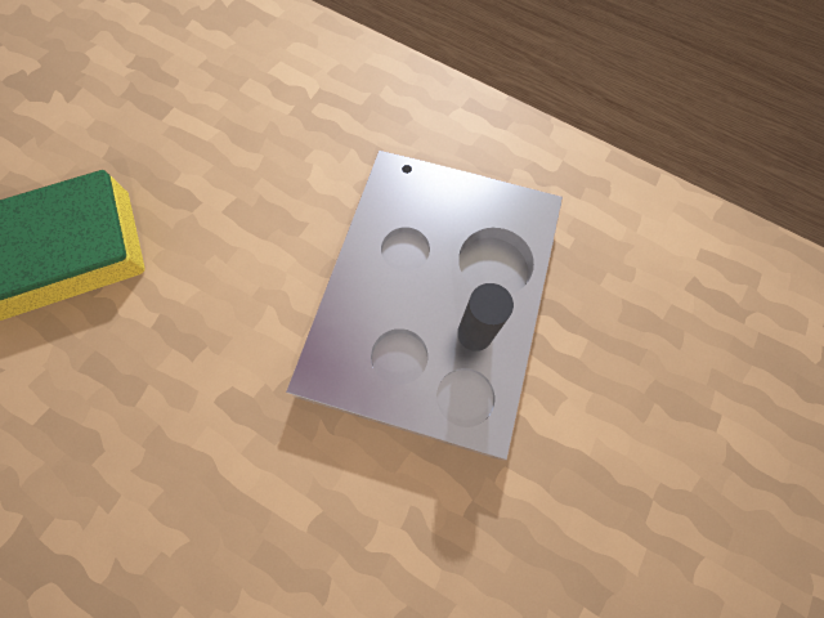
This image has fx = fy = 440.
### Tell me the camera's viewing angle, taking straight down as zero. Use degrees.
roughly 19 degrees

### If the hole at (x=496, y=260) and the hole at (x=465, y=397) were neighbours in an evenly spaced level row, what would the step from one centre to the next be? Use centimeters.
roughly 9 cm

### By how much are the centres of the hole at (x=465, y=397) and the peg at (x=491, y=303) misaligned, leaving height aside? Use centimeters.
roughly 4 cm

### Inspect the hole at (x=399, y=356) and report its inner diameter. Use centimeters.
roughly 3 cm

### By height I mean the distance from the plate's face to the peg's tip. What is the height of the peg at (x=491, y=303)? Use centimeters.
roughly 6 cm

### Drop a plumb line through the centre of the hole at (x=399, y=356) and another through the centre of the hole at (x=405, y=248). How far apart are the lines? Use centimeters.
roughly 7 cm

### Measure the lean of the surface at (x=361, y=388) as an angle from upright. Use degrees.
roughly 90 degrees

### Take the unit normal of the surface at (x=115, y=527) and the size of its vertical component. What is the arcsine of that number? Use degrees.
roughly 90 degrees

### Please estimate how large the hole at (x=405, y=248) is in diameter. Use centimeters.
roughly 3 cm

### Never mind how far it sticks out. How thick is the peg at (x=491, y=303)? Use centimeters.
roughly 2 cm

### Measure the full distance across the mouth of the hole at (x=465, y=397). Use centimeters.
roughly 3 cm

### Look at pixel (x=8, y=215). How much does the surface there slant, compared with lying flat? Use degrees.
roughly 0 degrees

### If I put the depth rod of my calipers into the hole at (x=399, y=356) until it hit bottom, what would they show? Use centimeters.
roughly 1 cm

